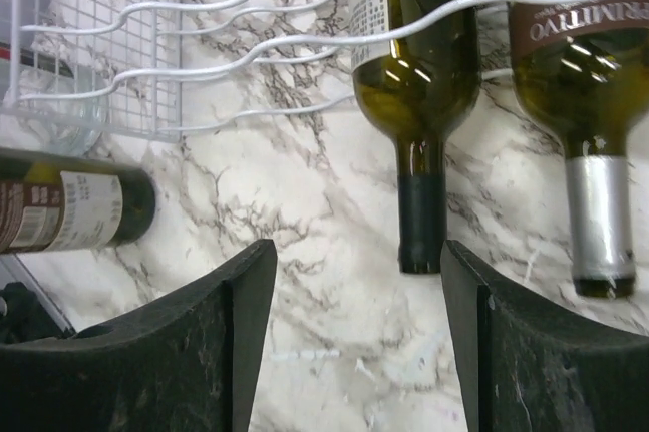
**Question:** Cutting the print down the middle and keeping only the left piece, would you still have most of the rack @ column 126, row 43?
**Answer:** yes

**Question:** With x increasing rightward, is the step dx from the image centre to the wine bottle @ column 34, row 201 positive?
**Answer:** no

